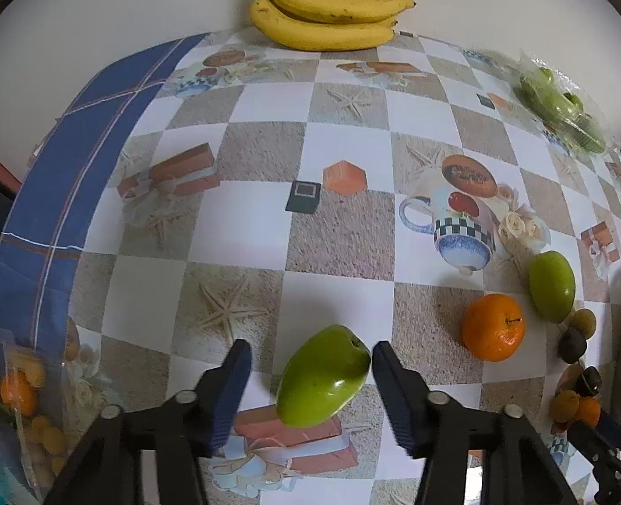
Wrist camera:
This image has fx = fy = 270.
Please identify which of the spot at pixel x=368, y=90 and the spot at pixel x=504, y=166 is nearest the camera. -> Should be the spot at pixel x=504, y=166.
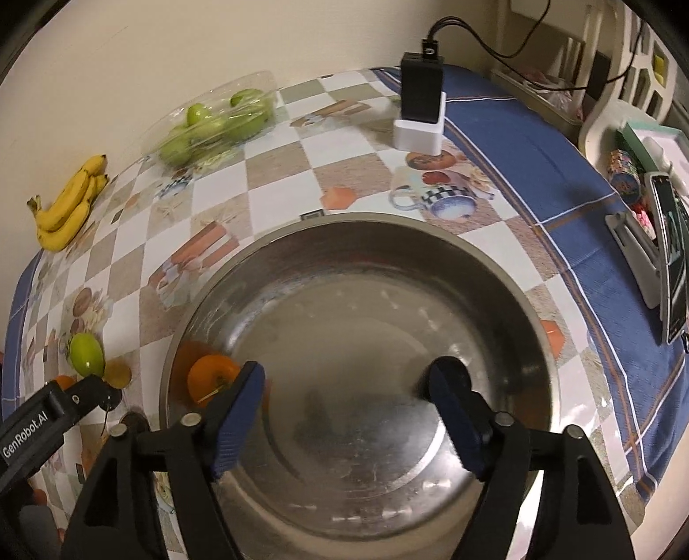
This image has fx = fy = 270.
Please identify which of the spot at pixel x=273, y=370 and the spot at pixel x=365, y=72 is nearest the camera. -> Should be the spot at pixel x=273, y=370.
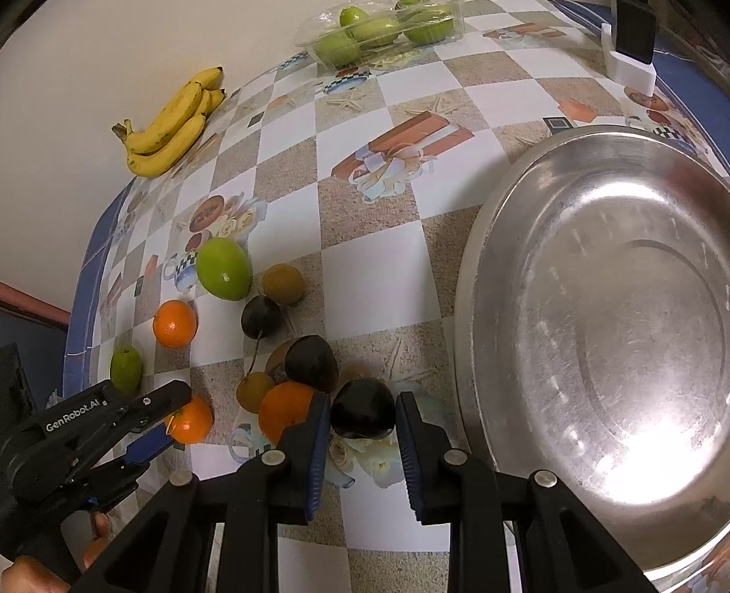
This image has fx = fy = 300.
Please identify which of the spot at pixel x=556, y=380 and the spot at pixel x=135, y=487 is nearest the camera. -> Should be the spot at pixel x=556, y=380.
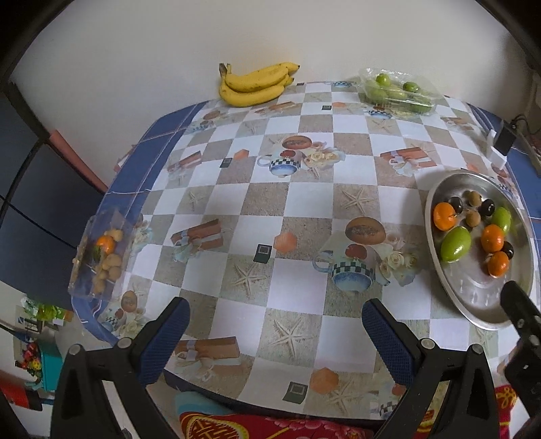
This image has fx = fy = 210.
Please identify which of the spot at pixel x=345, y=73 and the spot at pixel x=267, y=374 is nearest the camera. -> Should be the spot at pixel x=267, y=374.
